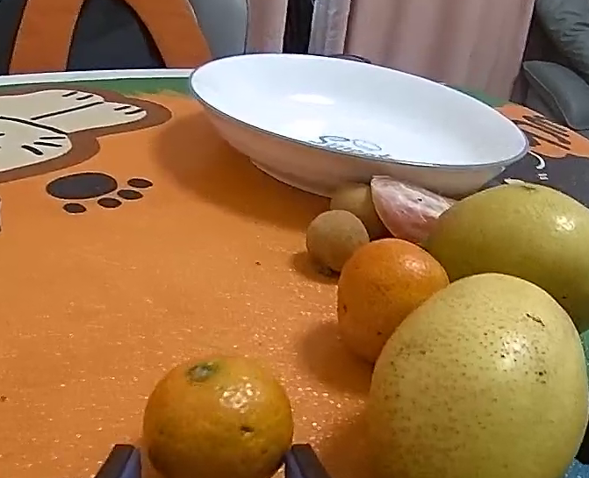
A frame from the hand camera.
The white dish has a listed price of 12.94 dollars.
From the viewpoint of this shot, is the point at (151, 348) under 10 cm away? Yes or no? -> No
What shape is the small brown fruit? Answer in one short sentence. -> The small brown fruit is round.
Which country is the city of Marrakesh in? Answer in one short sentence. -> Marrakesh is in Morocco.
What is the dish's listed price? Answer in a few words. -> 12.94 dollars
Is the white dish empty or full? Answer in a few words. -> It is empty
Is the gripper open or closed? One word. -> Open
